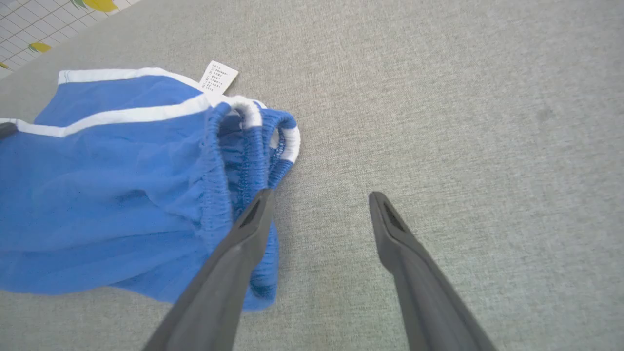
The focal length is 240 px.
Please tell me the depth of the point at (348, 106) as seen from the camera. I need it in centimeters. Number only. 16.0
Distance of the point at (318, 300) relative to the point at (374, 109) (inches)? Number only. 4.7
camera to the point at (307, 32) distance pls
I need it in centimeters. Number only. 19.0
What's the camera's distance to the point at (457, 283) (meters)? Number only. 0.122
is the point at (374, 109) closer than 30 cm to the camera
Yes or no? yes
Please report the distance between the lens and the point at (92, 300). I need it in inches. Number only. 6.8
